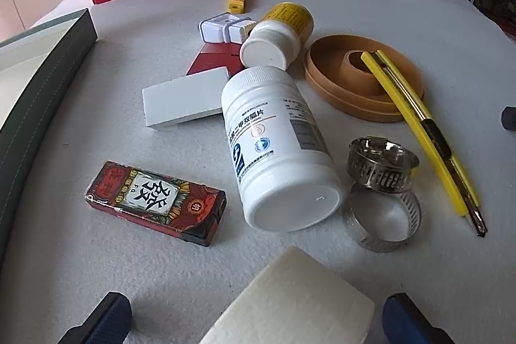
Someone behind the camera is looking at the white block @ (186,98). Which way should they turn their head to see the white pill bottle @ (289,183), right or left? Right
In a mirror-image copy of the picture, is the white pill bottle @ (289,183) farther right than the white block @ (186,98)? No
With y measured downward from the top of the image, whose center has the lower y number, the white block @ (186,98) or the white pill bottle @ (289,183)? The white block
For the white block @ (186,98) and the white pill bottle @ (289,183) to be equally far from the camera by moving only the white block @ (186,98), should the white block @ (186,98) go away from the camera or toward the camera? Toward the camera
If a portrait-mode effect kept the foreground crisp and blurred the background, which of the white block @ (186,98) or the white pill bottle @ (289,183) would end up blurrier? The white block
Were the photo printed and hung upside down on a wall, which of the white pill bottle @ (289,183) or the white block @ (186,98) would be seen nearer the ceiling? The white pill bottle
